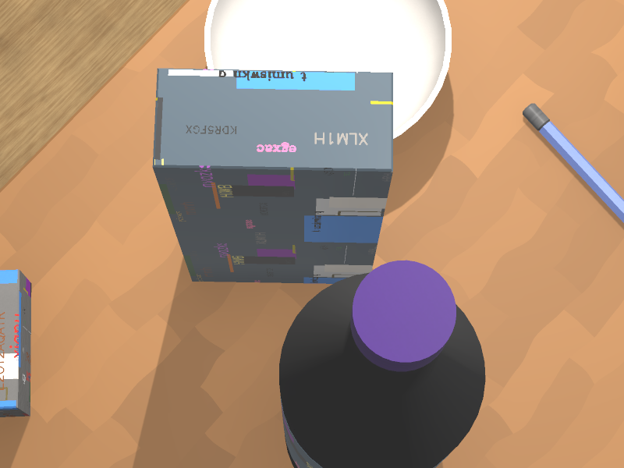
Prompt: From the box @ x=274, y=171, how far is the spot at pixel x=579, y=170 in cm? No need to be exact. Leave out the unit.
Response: 25

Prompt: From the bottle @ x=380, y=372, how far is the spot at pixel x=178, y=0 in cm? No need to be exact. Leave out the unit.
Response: 136

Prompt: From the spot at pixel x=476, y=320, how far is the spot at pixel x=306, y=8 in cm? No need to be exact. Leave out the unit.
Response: 19

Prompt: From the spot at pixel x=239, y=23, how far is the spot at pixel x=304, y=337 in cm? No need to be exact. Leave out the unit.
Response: 28

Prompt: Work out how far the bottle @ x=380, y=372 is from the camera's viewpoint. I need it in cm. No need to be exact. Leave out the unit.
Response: 43

